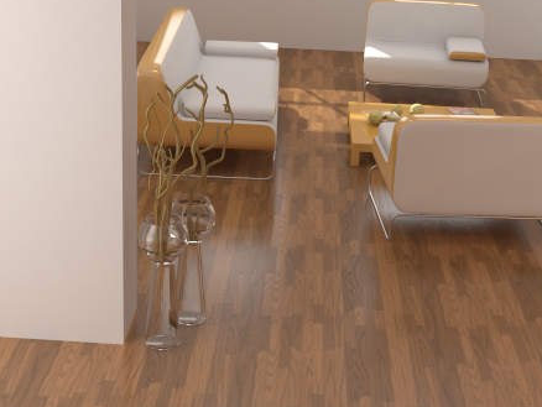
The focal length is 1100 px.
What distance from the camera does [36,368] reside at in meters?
4.25

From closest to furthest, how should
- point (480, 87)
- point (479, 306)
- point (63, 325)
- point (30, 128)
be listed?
1. point (30, 128)
2. point (63, 325)
3. point (479, 306)
4. point (480, 87)

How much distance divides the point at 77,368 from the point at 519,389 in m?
1.72

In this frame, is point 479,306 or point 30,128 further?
point 479,306

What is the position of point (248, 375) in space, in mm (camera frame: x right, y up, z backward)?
(-90, -672, -4266)

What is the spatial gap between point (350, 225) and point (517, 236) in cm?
88

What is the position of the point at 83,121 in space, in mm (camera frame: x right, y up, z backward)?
(-711, 309, -4147)

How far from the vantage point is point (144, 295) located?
16.2 feet

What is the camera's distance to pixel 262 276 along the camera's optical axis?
17.0ft

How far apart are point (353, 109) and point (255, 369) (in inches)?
138

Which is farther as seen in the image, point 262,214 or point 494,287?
point 262,214

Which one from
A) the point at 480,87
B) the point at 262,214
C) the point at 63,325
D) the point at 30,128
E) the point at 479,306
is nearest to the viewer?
the point at 30,128

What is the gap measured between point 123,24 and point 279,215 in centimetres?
212

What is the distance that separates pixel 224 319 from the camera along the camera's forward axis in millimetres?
4723

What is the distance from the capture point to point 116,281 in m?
4.37

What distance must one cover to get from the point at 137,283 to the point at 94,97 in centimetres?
120

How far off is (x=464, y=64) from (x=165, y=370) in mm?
4596

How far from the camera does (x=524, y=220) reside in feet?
19.8

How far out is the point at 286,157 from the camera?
6.94m

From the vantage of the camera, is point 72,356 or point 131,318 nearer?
point 72,356

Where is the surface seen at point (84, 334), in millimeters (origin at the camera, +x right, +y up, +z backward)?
(-763, -537, -4454)

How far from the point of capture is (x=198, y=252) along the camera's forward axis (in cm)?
459

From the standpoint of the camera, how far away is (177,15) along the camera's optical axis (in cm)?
776
